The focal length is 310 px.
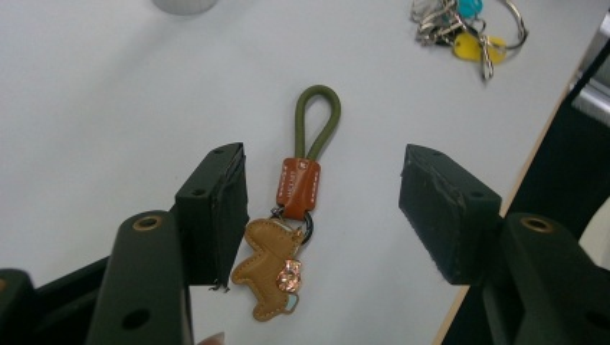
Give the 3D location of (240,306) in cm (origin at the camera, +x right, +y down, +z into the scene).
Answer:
(-3.6, 7.9, 18.1)

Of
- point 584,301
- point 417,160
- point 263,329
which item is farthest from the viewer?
point 263,329

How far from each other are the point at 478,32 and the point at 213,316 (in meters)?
0.31

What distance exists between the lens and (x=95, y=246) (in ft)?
0.61

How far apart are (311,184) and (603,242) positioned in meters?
0.27

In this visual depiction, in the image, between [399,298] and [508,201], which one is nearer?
[399,298]

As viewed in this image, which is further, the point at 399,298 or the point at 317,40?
the point at 317,40

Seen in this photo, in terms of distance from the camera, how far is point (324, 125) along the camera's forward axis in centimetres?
22.5

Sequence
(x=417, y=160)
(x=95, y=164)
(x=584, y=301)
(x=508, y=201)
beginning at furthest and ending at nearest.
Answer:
(x=508, y=201) → (x=95, y=164) → (x=417, y=160) → (x=584, y=301)

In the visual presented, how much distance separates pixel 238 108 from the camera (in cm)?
22.9

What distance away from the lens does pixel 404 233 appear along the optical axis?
0.679 ft

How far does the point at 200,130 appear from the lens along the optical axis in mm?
220

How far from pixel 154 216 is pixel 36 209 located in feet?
0.56

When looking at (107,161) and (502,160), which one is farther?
(502,160)

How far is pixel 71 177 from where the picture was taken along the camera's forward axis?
0.653 feet

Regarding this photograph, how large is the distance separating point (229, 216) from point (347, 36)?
22.5cm

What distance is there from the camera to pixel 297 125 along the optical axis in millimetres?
224

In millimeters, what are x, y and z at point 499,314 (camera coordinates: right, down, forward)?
(44, 32, 68)

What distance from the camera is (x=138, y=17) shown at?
251mm

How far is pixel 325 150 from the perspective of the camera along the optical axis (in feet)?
0.73

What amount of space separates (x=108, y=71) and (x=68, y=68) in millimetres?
29

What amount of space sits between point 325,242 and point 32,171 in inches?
7.63

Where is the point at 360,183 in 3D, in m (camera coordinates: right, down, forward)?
(0.040, 0.008, 0.217)
